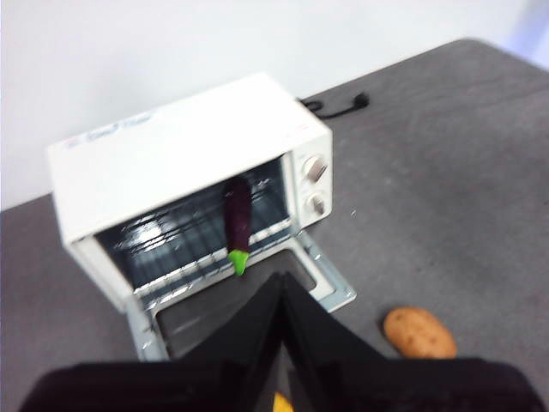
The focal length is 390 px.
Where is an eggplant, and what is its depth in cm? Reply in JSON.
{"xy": [238, 215], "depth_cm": 56.6}
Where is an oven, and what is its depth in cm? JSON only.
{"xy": [184, 150], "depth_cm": 52.7}
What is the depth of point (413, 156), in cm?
78.2
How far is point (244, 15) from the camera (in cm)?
77.4
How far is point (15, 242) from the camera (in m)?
0.733
